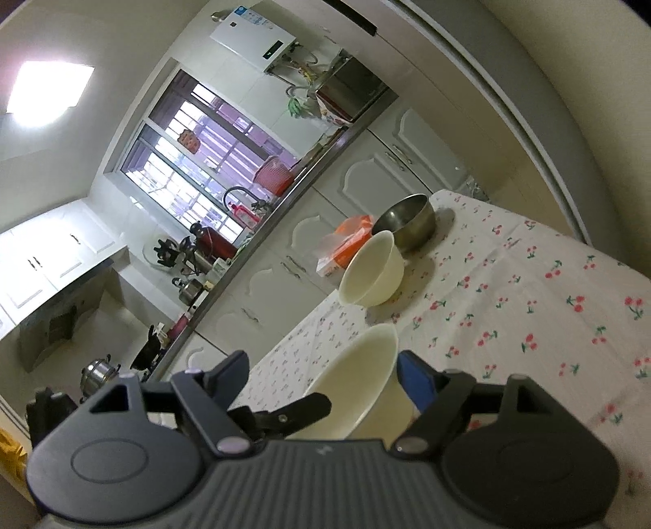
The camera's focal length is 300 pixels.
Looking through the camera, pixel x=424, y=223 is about 0.35 metres away.
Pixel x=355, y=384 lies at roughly 0.18 metres from the camera.
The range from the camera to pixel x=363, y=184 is 1.27 metres.
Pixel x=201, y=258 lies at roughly 1.79 metres from the camera.
